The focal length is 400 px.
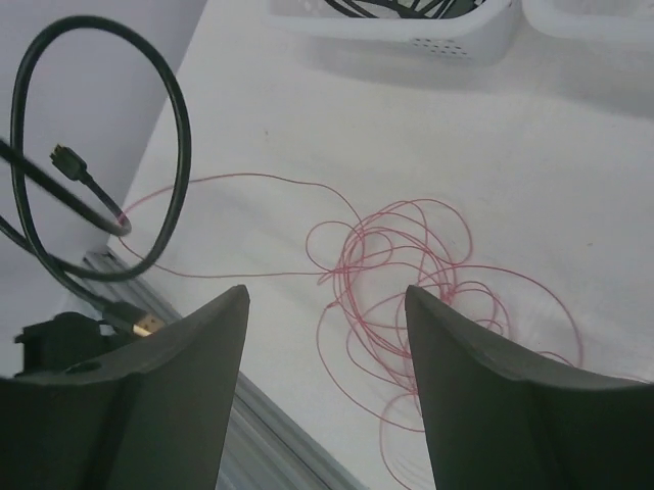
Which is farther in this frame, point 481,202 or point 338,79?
point 338,79

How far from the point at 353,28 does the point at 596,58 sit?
0.645ft

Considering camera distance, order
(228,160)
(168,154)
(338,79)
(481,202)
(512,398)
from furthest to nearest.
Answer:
1. (168,154)
2. (228,160)
3. (338,79)
4. (481,202)
5. (512,398)

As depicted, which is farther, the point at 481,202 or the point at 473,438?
the point at 481,202

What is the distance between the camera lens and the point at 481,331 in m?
0.098

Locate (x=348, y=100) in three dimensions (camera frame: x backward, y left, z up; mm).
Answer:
(-459, -18, 166)

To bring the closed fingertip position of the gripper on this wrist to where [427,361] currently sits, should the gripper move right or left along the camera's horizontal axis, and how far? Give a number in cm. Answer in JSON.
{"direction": "right", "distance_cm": 2.9}

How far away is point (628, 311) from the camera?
0.276m

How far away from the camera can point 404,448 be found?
339mm

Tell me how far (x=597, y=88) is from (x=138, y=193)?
2.190ft

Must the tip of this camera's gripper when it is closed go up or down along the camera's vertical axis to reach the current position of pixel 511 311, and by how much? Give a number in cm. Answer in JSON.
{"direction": "down", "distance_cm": 3.5}

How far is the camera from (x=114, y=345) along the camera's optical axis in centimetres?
50.2

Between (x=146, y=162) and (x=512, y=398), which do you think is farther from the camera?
(x=146, y=162)

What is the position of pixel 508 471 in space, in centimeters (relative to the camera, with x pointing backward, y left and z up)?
(-7.0, -3.1, -4.0)

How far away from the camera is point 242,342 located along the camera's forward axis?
0.142 meters

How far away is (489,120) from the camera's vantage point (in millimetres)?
361

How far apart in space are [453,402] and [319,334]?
1.068 ft

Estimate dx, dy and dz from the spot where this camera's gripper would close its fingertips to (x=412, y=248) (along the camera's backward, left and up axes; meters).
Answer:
(-0.226, -0.075, 0.015)

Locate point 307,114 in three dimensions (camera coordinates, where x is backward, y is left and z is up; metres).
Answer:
(-0.493, 0.032, 0.160)

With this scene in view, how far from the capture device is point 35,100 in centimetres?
62.2

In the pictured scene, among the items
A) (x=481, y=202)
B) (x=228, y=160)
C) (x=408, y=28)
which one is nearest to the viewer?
(x=408, y=28)

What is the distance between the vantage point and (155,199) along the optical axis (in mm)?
658

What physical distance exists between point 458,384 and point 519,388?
3.0 centimetres

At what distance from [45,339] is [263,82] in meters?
0.414

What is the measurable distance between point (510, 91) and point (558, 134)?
6.1cm

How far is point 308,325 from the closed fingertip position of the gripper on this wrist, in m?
0.283

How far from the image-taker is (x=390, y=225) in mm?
394
